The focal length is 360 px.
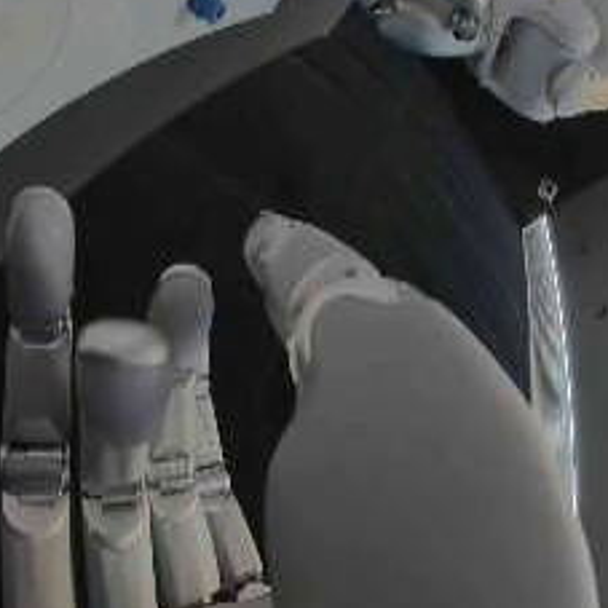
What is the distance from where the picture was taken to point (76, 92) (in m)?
0.179

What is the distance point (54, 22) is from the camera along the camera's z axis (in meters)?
0.128

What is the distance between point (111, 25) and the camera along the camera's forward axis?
0.167 meters

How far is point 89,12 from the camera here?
14.5 cm

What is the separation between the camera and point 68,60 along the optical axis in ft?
0.509
